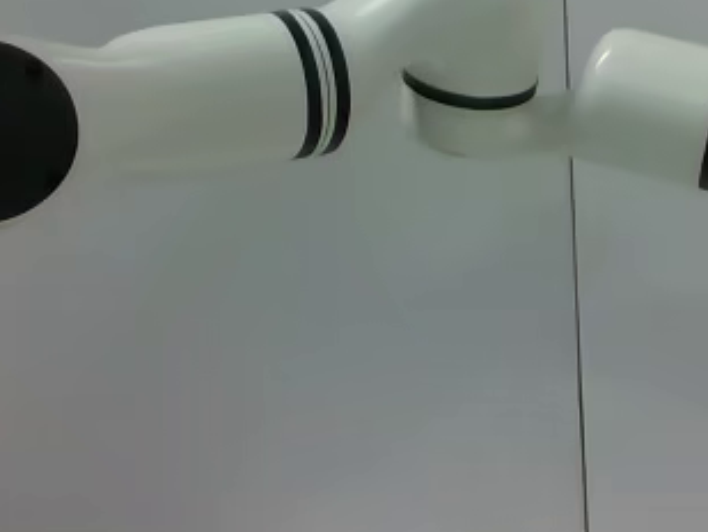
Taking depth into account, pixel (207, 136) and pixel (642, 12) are 34.4 cm apart.
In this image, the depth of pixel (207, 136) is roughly 49.0 cm.
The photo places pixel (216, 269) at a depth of 75.6 cm.
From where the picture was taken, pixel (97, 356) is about 76.1 cm away.
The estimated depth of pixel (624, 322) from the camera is 76.4 cm.
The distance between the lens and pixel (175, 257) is 75.4 cm.
